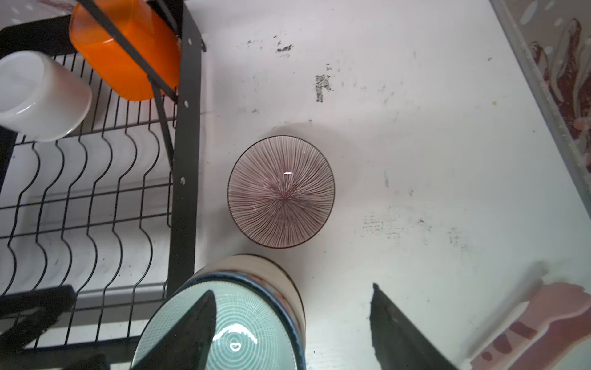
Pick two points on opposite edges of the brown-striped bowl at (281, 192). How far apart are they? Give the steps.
Actual size ≈ 11.4 cm
Opposite edges: (255, 242), (306, 141)
Apparent size = √((306 - 255)² + (242 - 141)²) = 113 px
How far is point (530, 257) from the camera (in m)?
0.23
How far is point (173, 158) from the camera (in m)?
0.22
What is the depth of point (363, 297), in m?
0.24
